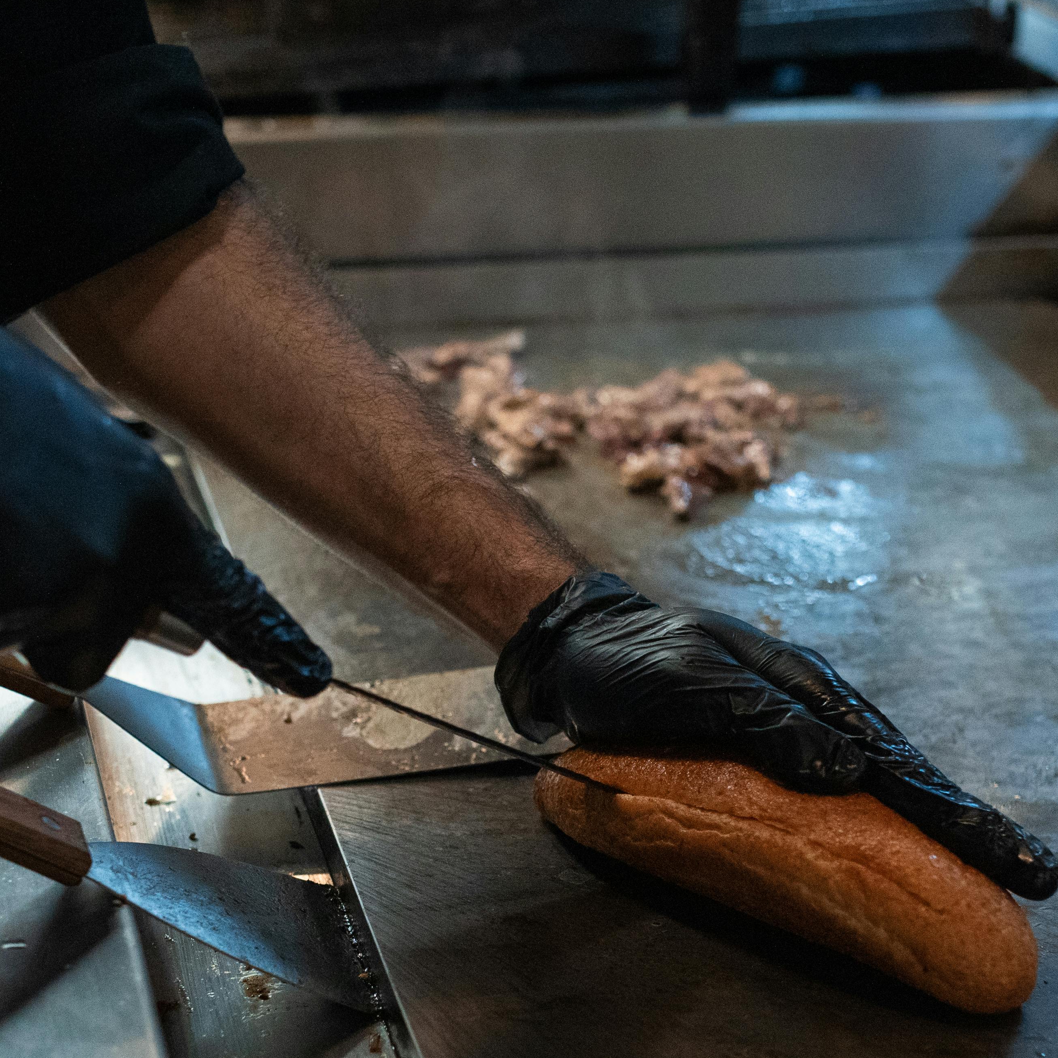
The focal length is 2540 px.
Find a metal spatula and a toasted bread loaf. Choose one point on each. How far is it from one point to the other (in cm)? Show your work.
Metal spatula: at (64, 849), depth ≈ 98.3 cm
Toasted bread loaf: at (804, 868), depth ≈ 100.9 cm
Gap across the image ≈ 29.0 cm
Depth gap = 100.9 − 98.3 = 2.6 cm
Straight-line distance = √(gap across the image² + depth gap²) = √(29.0² + 2.6²) = 29.1 cm
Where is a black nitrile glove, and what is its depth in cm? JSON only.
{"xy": [14, 506], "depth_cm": 87.9}
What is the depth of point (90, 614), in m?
0.92
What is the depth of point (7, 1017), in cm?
94.6
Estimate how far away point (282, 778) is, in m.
1.12
